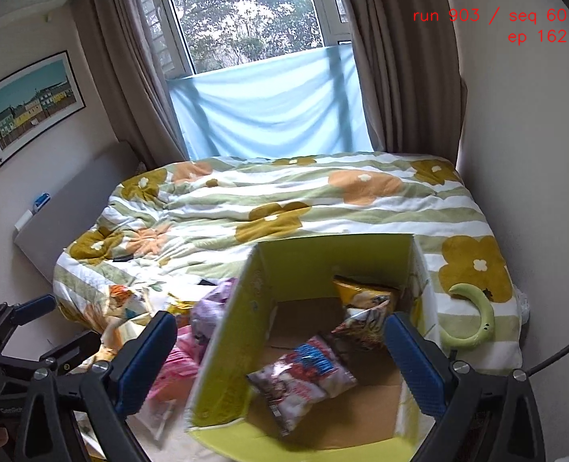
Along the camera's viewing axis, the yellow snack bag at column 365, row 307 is 0.321 m out.
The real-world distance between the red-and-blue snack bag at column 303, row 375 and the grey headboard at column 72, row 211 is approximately 1.500 m.
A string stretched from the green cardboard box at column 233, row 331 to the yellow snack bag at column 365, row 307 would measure 0.185 m.
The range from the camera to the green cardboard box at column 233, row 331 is 0.304 m.
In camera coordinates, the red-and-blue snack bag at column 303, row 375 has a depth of 0.269 m.
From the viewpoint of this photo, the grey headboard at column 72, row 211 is 1.032 m away.
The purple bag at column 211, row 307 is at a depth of 0.361 m.
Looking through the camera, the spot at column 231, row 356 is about 0.289 m away.
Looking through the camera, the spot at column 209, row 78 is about 1.333 m away.
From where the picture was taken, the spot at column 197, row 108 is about 1.485 m away.
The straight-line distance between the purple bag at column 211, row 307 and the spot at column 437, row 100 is 1.401 m.
